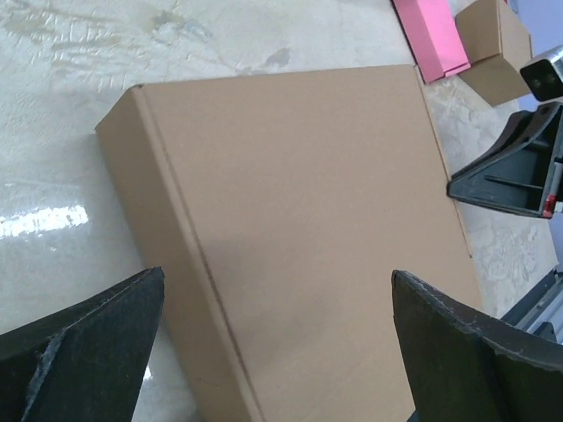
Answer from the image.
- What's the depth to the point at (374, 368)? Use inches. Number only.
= 9.4
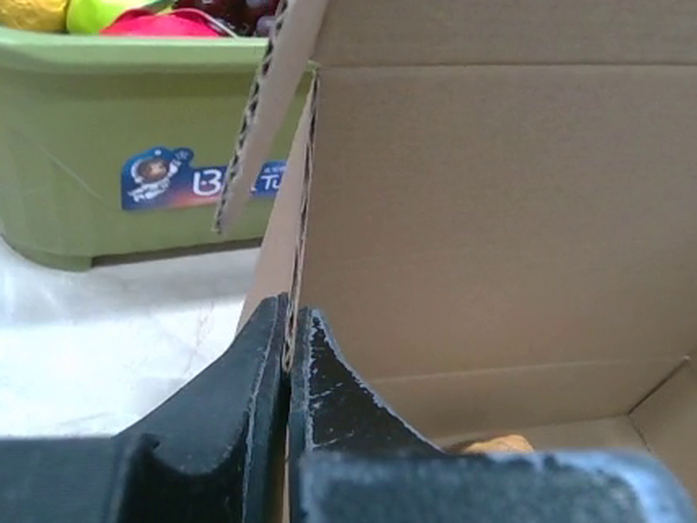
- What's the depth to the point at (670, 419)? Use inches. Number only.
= 13.8
